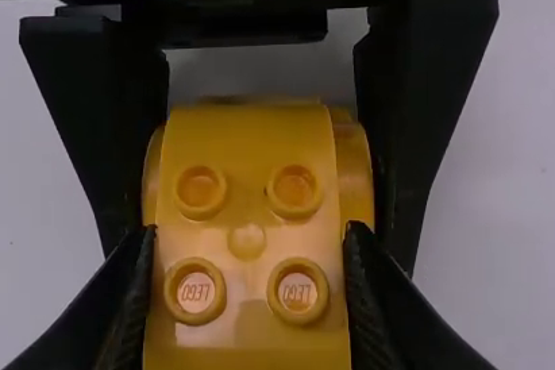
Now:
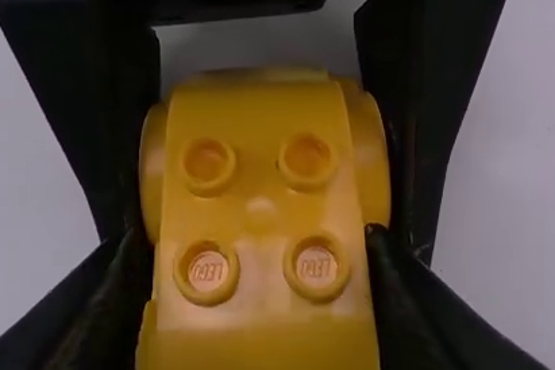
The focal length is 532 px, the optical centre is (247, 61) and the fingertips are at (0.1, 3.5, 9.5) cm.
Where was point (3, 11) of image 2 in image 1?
[26, 38]
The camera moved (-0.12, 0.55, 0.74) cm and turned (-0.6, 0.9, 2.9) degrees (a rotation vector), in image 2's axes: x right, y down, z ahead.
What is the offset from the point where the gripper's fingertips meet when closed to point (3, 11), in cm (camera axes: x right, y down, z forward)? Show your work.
In image 1: (26, 38)
Lens distortion: small
Without the rotation = (26, 38) rotated by (0.6, -0.9, -2.9) degrees = (15, 44)
Disparity in y = 44 - 11 = 33 px
Pixels from centre = 44 - 61 = -17 px
Depth = (focal length * move down - pixels from centre * move ahead) / disparity = (532 * 0.55 - (-17) * 0.74) / 33 = (292.6 - (-12.58)) / 33 = 305.18 / 33 = 9.2 cm
Right of the camera = (x - centre x) * depth / focal length = (3 - 247) * 9.2 / 532 = -4.2 cm
Down from the camera = (y - centre y) * depth / focal length = (11 - 61) * 9.2 / 532 = -0.9 cm
Offset = (right, down, depth) - fingertips = (-4.2, -0.9, 9.2) - (0.1, 3.5, 9.5) = (-4.3, -4.4, -0.3) cm
Between the fingers? no
